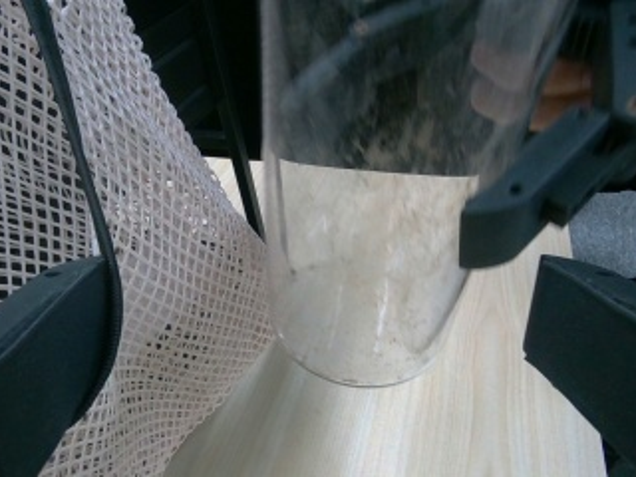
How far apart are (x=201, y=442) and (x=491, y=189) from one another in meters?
0.287

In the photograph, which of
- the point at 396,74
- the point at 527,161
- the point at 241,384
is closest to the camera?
the point at 396,74

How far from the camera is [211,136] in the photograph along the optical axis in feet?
1.063

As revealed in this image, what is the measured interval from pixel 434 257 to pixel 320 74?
1.80 inches

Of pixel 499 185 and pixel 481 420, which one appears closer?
pixel 499 185

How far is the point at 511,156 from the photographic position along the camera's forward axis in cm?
8.6

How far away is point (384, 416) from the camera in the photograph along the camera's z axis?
0.306 meters

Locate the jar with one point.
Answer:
(370,247)

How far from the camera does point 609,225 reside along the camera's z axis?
134.8cm

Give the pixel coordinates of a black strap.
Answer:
[76,150]

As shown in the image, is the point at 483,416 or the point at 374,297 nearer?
the point at 374,297

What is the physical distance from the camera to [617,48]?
0.329 ft

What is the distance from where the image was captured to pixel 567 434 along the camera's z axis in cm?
28.9

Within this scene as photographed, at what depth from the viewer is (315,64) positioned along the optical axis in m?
0.072

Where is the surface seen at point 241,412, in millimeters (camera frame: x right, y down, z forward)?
(-57, 128, 313)

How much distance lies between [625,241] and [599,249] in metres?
0.086

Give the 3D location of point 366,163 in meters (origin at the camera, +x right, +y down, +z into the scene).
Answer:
(0.009, -0.014, 0.081)

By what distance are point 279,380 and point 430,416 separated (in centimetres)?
11.2

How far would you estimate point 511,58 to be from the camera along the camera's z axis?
0.220ft
